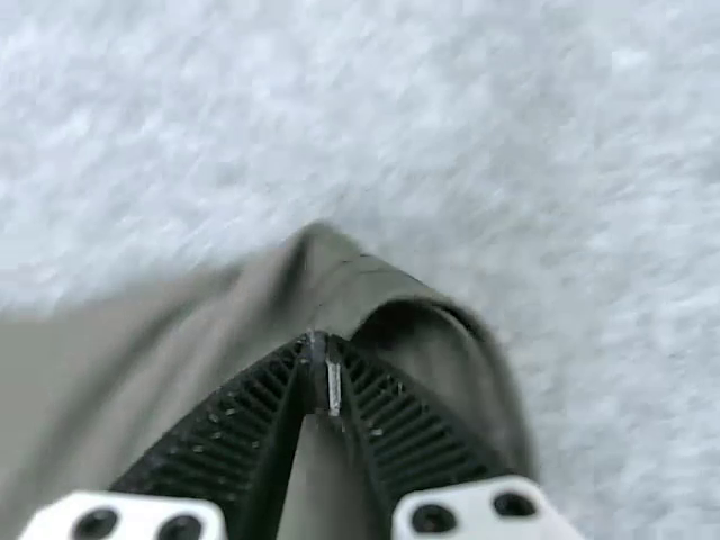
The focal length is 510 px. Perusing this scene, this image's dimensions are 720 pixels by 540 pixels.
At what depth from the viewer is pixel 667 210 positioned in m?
0.185

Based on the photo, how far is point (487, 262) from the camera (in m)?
0.175

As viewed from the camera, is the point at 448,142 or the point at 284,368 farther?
the point at 448,142

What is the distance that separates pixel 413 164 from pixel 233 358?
0.086 metres

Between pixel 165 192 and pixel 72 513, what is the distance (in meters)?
0.109

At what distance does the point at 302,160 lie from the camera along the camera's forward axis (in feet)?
0.548

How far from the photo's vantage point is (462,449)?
8.7 centimetres

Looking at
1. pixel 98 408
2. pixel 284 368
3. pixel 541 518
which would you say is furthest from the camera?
pixel 98 408

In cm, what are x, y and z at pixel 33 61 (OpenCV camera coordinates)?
(-9.6, -6.2, 15.7)

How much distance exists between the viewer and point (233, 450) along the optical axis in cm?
8.7

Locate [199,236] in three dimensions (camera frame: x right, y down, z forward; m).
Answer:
(-0.047, -0.009, 0.162)

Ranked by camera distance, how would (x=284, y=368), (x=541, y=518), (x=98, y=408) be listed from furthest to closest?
(x=98, y=408)
(x=284, y=368)
(x=541, y=518)

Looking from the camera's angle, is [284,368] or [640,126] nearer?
[284,368]

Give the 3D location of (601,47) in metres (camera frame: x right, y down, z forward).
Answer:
(0.091, -0.077, 0.183)

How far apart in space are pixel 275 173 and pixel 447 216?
0.059m

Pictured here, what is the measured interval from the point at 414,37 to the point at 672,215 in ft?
0.368

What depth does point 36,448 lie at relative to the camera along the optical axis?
0.150 meters

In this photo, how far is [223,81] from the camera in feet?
0.541

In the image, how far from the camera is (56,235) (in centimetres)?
15.7

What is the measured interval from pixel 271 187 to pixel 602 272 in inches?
4.66

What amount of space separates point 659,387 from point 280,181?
151 mm

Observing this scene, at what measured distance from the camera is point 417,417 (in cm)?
9.4

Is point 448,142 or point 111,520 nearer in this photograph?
point 111,520
